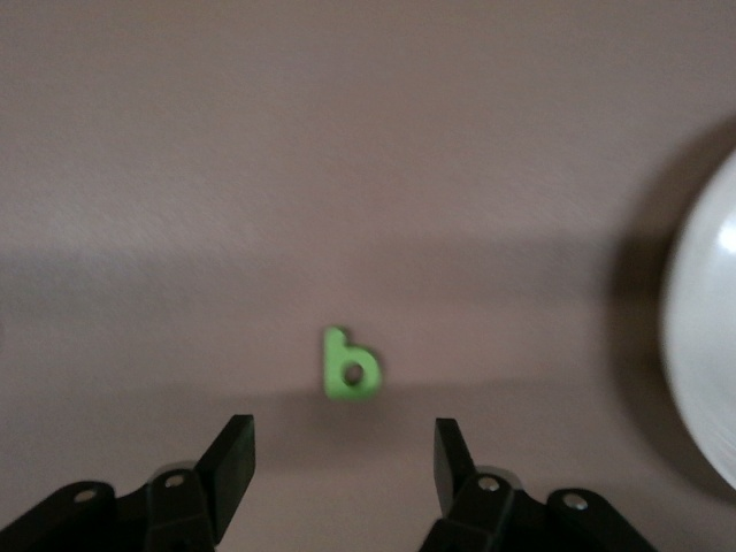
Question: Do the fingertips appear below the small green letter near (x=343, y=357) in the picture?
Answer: yes

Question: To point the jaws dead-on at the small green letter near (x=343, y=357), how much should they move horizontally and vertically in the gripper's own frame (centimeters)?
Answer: left: 0.3, up: 2.4

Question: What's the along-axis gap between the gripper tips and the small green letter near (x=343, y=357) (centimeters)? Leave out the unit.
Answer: 4.3

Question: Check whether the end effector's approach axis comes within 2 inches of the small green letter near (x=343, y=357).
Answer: yes

